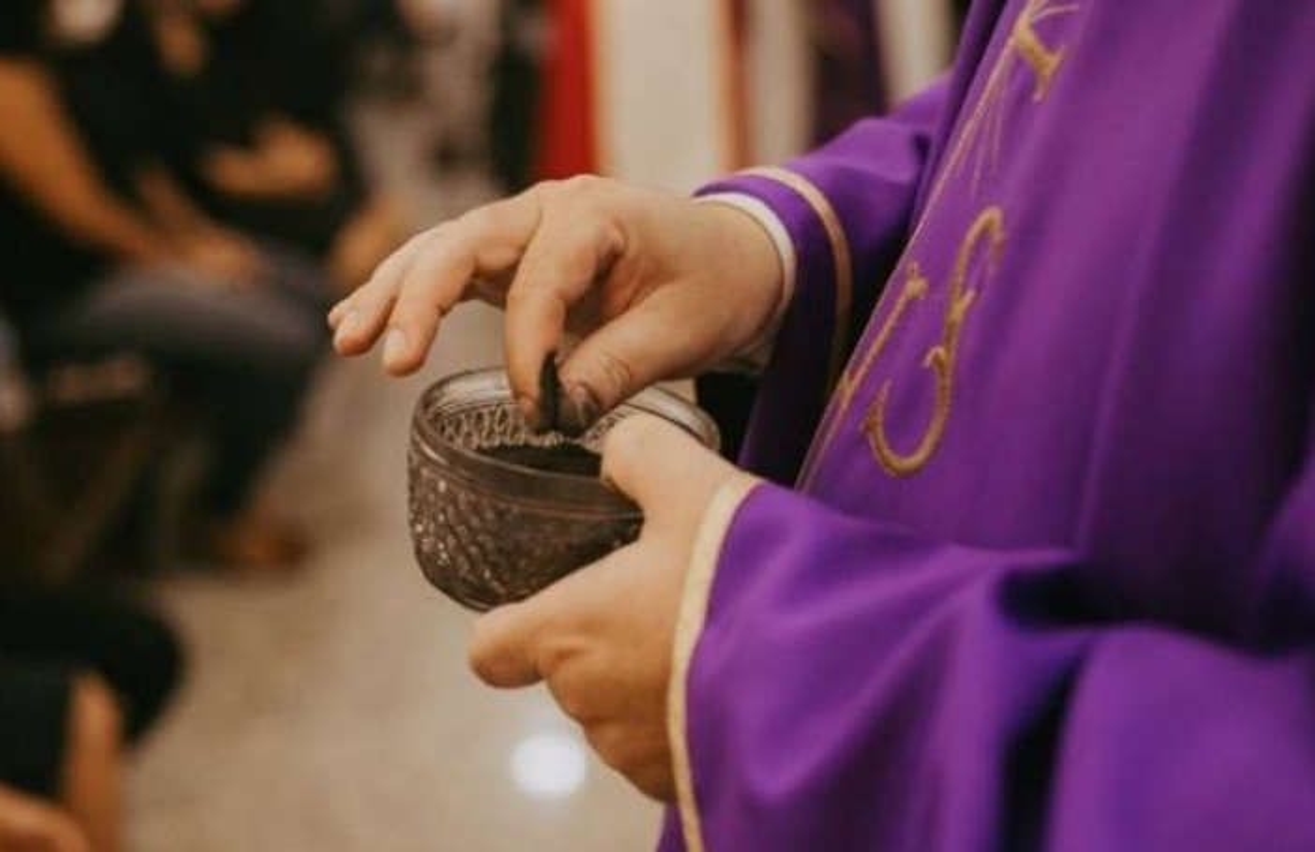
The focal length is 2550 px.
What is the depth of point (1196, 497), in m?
0.82
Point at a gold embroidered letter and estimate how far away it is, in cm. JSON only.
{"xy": [939, 352], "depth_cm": 91.2}
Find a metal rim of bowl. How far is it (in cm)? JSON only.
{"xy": [529, 476], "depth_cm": 89.8}
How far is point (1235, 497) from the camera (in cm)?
81.3
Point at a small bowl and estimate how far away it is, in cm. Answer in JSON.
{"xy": [510, 500], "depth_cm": 90.4}
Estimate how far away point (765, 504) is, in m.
0.84
